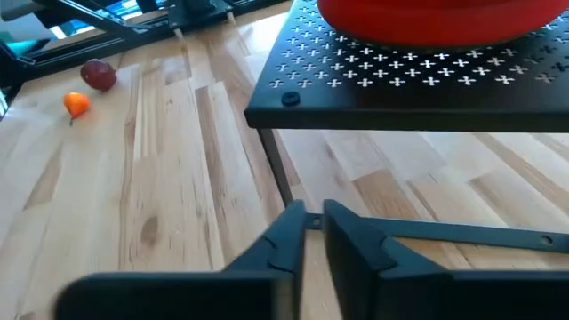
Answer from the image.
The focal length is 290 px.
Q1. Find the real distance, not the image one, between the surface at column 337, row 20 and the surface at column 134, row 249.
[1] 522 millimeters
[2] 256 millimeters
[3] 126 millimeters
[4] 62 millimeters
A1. 2

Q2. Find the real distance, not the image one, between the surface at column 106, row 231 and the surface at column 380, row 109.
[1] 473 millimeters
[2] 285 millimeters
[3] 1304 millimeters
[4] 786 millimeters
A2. 2

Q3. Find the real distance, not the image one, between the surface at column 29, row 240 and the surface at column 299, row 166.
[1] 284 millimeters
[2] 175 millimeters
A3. 1

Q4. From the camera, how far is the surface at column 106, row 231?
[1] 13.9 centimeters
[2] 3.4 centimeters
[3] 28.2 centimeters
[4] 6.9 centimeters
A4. 3

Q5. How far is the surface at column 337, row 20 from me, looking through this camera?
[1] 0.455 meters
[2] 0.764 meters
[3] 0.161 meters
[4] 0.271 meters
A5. 3

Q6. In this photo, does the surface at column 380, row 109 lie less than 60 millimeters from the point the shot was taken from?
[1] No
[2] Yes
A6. 1

